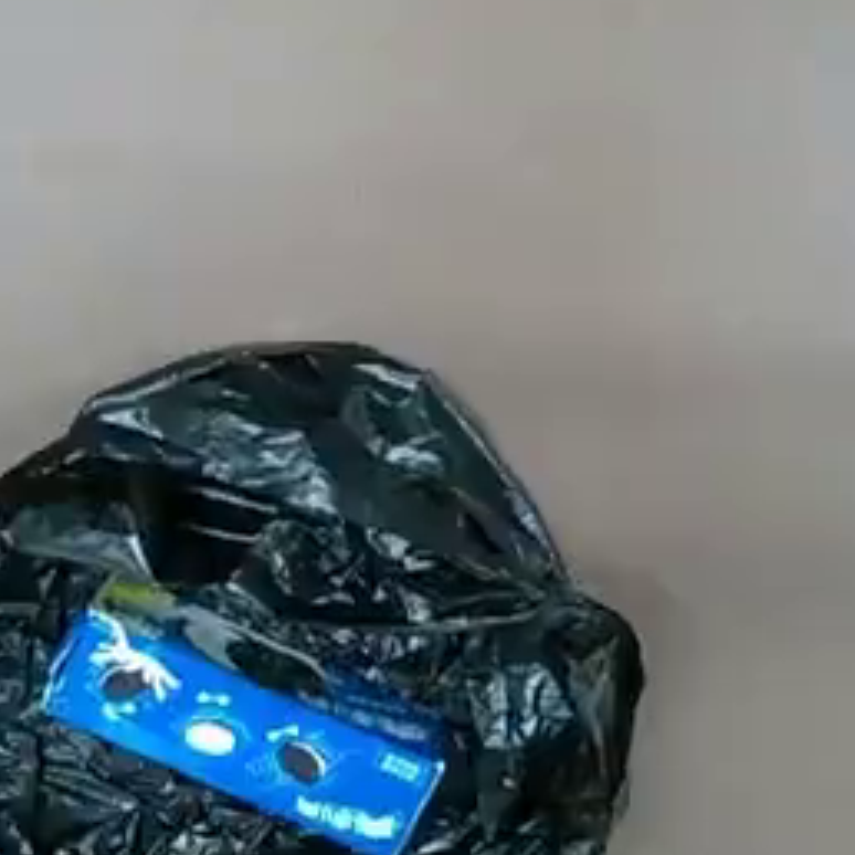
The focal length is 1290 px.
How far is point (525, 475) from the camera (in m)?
0.618
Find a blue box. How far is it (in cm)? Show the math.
Position in the image: (130, 684)
Opposite edges: (60, 650), (421, 810)
Apparent size = √((421 − 60)² + (810 − 650)²) = 395 px
Actual size ≈ 17.6 cm
Distance from the camera = focal length × actual size ÷ apparent size = 1290 × 17.6 ÷ 395 = 57.5 cm
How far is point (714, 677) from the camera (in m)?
0.643
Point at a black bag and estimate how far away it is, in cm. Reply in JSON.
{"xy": [306, 492], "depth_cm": 51.4}
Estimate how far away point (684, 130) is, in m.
0.591
